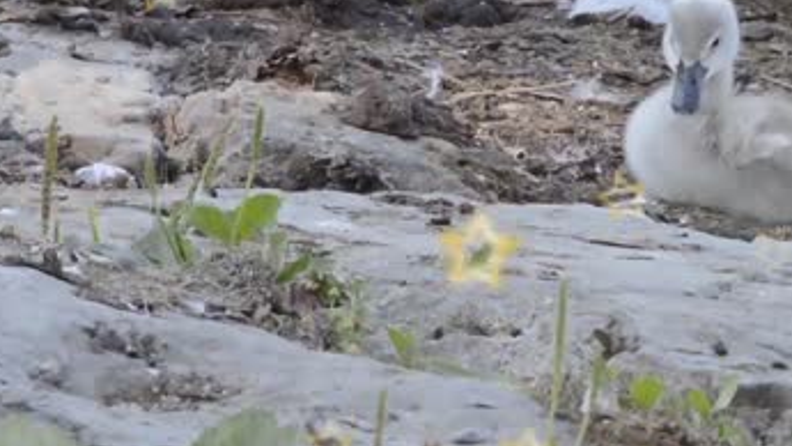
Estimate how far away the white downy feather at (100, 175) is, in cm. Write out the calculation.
Edges: (73, 174), (134, 176)
Actual size ≈ 11.1 cm
Size in pixels = sqrt((134 - 73)^2 + (176 - 174)^2) = 61 px
Focal length ≈ 5110 px
Distance = focal length * actual size / size in pixels = 5110 * 11.1 / 61 = 929.9 cm
